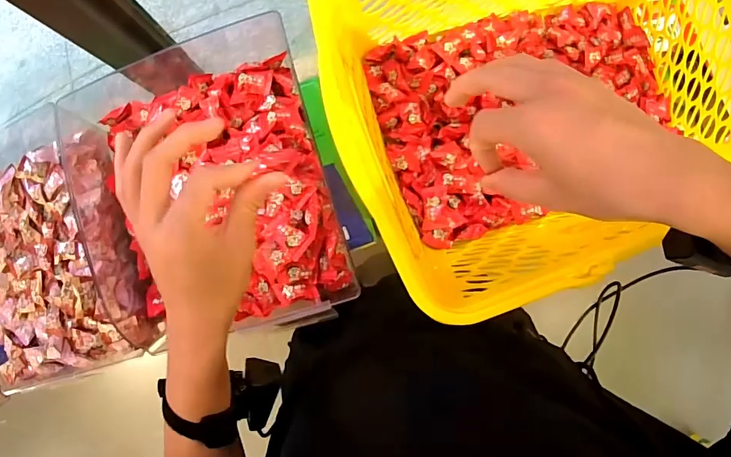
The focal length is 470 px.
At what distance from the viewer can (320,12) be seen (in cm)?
30.1

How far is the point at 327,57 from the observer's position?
1.003 feet

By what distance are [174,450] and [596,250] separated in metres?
0.396

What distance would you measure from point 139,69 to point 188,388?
0.355m

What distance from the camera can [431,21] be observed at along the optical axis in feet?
1.614

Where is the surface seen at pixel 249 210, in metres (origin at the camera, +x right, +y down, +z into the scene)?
(-0.075, -0.012, 0.297)

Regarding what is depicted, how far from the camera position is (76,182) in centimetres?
46.5

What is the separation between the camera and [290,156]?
46.6 centimetres

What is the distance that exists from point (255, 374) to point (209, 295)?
5.24 inches

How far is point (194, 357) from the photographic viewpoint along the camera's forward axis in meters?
0.303

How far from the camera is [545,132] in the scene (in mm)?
230

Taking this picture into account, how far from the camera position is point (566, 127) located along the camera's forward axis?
22.1 centimetres

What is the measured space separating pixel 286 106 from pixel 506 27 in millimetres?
276

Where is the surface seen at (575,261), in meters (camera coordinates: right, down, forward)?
(0.161, 0.025, 0.333)

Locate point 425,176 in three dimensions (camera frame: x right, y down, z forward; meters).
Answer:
(0.066, -0.056, 0.504)

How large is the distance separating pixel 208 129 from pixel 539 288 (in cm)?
25.2

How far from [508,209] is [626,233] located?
0.150 meters

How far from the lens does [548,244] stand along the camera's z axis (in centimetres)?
38.8
